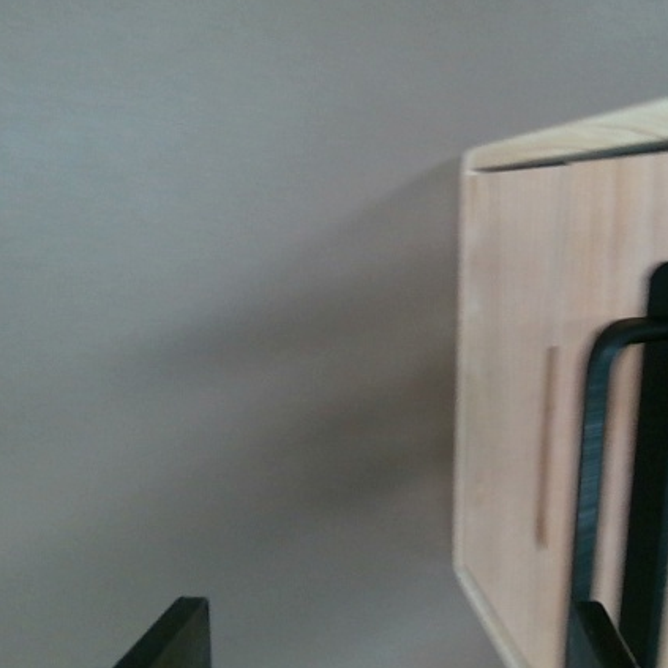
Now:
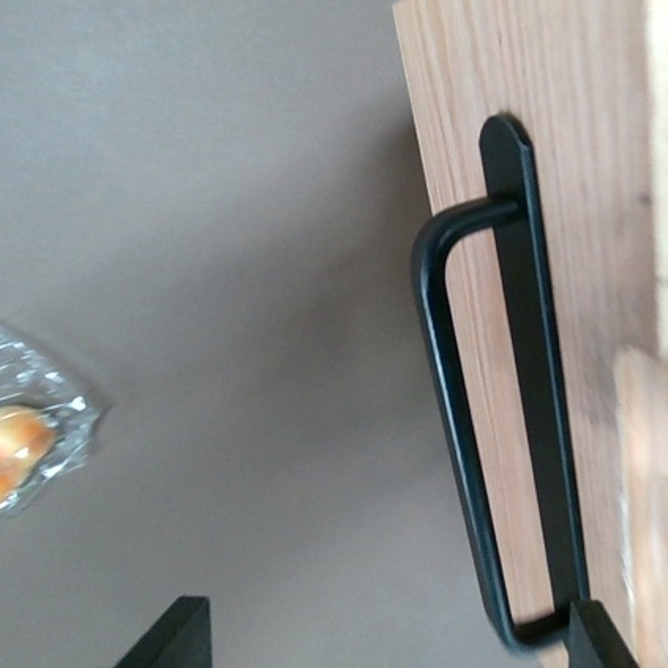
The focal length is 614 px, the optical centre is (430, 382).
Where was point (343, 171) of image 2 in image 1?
[229, 277]
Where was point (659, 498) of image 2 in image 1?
moved
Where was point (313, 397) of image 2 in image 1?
[158, 484]
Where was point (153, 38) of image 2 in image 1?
[65, 130]
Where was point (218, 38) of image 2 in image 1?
[128, 141]
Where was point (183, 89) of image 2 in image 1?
[85, 177]
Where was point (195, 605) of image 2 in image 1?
on the gripper
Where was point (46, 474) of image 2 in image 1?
out of view
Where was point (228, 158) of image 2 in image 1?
[115, 245]
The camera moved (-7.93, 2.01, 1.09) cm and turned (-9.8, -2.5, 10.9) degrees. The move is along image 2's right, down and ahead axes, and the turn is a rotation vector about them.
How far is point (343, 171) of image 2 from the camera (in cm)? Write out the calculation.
Match in image 1: (229, 277)
Lens distortion: small
Corrected for the turn = (229, 277) rotated by (9.8, 2.5, -10.9) degrees = (224, 207)
Disparity in x = 224 − 343 = -119 px
Pixels from centre = 224 − 430 = -206 px
Depth = (focal length × move right − pixels from centre × move ahead) ÷ disparity = (614 × (-7.93) − (-206) × 1.09) ÷ (-119) = (-4869.02 − (-224.54)) ÷ (-119) = -4644.48 ÷ (-119) = 39.0 cm
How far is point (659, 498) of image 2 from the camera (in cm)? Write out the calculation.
Match in image 1: it moved, so can't triangulate
Estimated depth ≈ 18.9 cm
